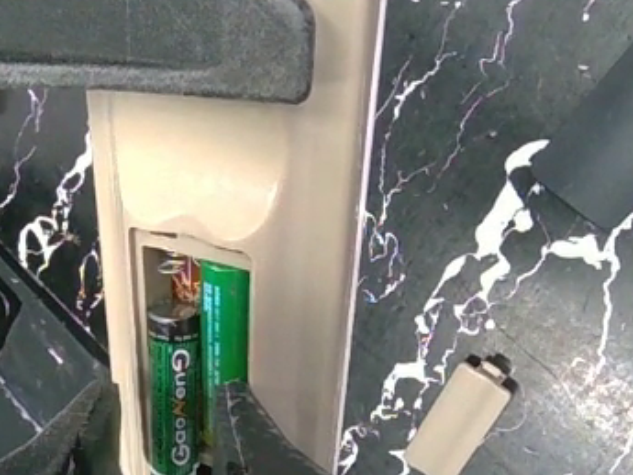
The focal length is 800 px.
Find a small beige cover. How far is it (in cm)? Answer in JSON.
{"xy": [457, 417], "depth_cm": 33.1}
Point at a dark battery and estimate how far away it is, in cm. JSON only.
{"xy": [173, 362], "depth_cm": 14.7}
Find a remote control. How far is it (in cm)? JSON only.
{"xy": [285, 132], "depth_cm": 11.9}
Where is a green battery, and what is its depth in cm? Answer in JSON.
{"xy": [224, 323], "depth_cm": 13.9}
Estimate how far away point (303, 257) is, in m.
0.129
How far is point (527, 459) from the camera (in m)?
0.321
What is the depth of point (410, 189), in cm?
33.2
